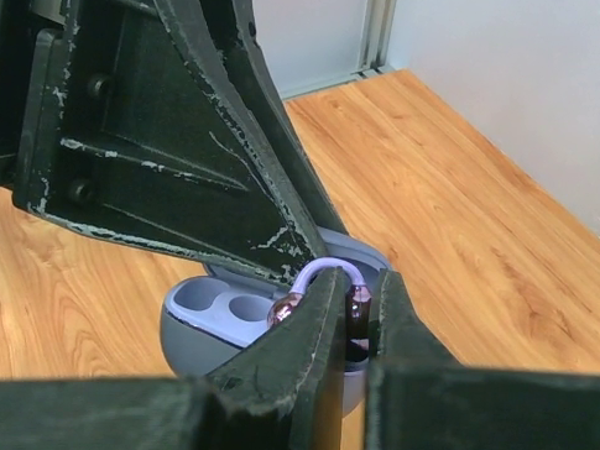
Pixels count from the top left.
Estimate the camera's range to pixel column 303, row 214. The depth of pixel column 303, row 214 is 151 mm.
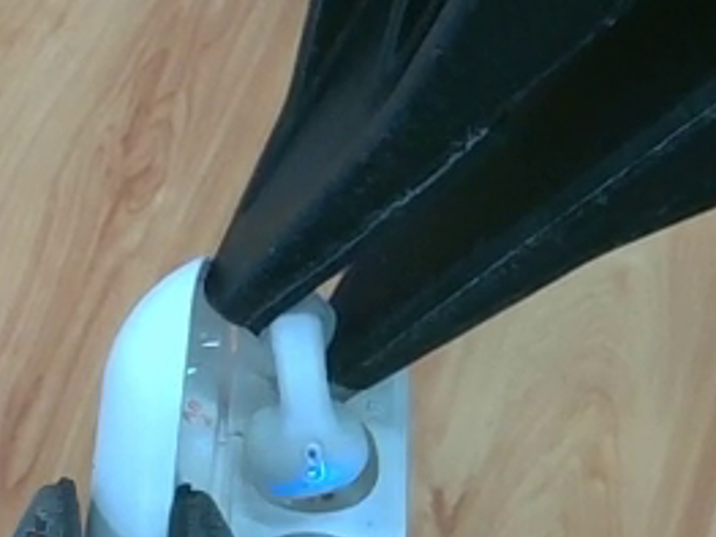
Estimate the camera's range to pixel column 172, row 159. The depth of pixel column 172, row 159 is 491 mm.
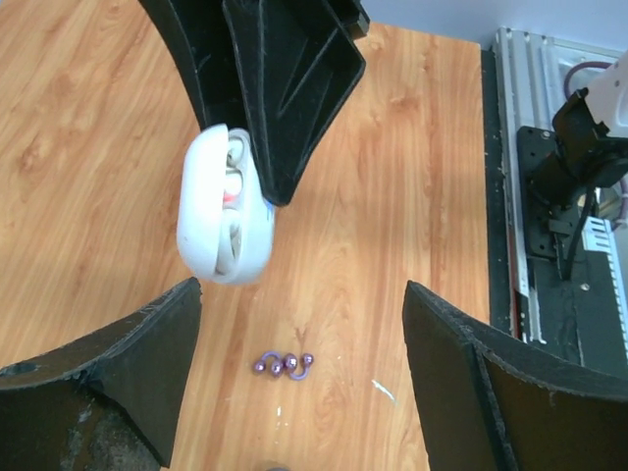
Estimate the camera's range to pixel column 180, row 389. The depth of pixel column 180, row 389 is 123 mm.
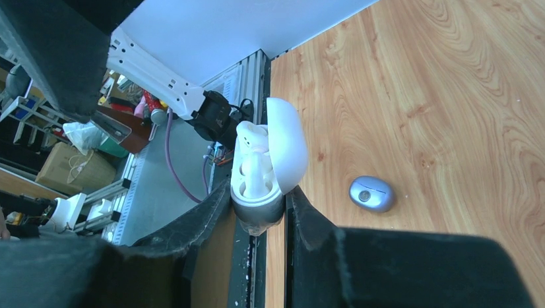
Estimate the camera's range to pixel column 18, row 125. The depth of pixel column 18, row 125 is 4402 mm.
